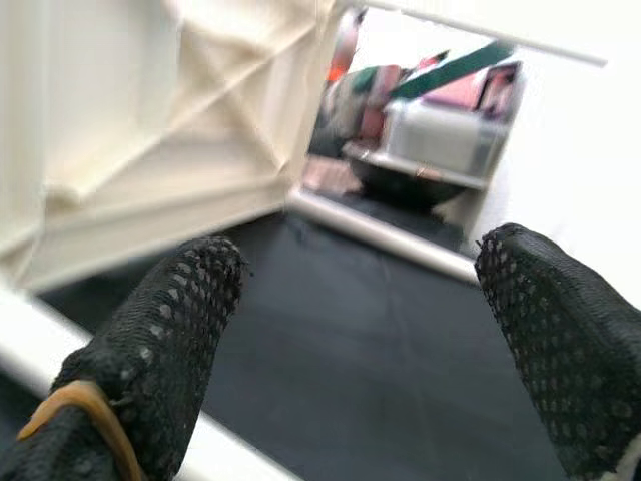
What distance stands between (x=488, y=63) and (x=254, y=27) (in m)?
0.654

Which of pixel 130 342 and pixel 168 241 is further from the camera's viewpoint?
pixel 168 241

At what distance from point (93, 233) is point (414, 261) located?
0.459 metres

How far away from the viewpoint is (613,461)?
6.1 cm

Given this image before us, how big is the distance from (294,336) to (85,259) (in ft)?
0.625

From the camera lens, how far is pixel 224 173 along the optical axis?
47.9cm

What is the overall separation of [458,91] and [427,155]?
0.170 metres

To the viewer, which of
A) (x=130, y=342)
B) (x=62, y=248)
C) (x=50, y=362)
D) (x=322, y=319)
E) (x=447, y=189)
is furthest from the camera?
(x=447, y=189)

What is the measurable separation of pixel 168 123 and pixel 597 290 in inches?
14.12

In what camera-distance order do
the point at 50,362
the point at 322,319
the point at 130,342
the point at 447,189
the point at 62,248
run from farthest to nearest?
1. the point at 447,189
2. the point at 322,319
3. the point at 62,248
4. the point at 50,362
5. the point at 130,342

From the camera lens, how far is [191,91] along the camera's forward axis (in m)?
0.369

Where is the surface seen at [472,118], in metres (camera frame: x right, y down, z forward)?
(0.340, -0.261, 0.911)

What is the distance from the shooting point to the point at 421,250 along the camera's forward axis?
2.092ft

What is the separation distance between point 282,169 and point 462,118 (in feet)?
1.664

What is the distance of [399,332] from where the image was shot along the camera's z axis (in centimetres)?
43.4

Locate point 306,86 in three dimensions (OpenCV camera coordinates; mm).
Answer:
(-20, -207, 568)

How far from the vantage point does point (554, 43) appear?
1.679 ft

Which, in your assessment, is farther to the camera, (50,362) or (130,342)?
(50,362)

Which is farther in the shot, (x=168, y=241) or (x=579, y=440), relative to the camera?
(x=168, y=241)

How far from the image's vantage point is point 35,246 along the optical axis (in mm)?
286

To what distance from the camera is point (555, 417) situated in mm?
71

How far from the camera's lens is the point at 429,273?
24.05 inches

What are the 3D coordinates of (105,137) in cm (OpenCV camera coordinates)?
(-16.3, -7.3, 30.6)
